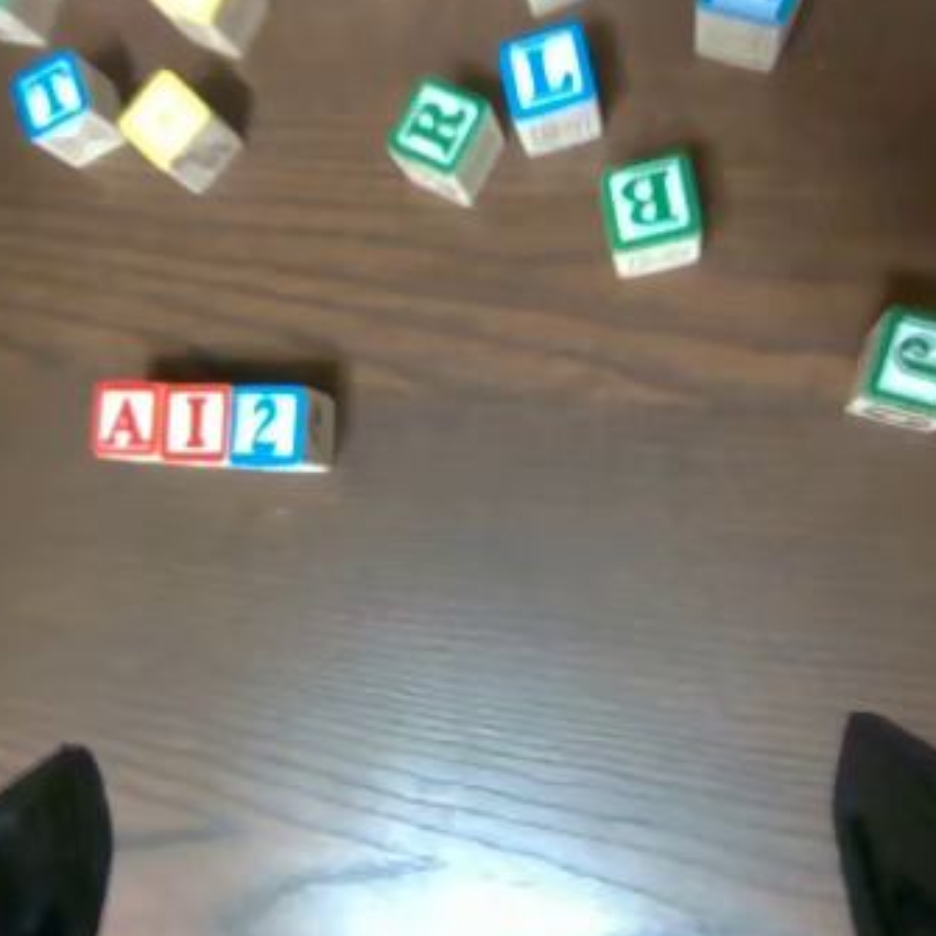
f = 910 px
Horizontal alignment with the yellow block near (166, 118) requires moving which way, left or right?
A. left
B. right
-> A. left
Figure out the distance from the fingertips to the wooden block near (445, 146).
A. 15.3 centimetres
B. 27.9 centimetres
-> B. 27.9 centimetres
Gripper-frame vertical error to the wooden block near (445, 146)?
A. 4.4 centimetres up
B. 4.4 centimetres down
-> A. 4.4 centimetres up
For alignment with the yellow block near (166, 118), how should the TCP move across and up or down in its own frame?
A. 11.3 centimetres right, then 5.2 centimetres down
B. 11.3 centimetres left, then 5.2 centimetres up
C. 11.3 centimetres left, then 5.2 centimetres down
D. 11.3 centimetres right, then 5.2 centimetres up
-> B. 11.3 centimetres left, then 5.2 centimetres up
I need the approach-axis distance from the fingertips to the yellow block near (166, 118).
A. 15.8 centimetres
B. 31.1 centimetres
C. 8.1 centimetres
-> B. 31.1 centimetres
